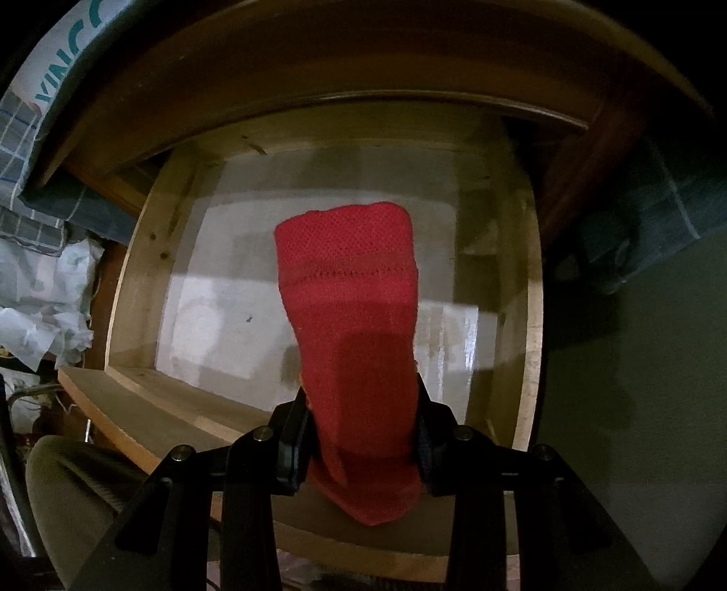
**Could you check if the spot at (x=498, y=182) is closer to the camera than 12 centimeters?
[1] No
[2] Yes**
1

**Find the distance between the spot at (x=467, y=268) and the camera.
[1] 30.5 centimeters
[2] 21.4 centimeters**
2

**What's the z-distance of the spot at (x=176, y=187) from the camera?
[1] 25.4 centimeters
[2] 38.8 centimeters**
1

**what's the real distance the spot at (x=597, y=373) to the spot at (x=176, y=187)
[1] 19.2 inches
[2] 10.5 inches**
1

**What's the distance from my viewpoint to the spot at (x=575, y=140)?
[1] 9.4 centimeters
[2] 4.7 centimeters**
1

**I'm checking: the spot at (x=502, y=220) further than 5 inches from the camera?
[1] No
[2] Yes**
2

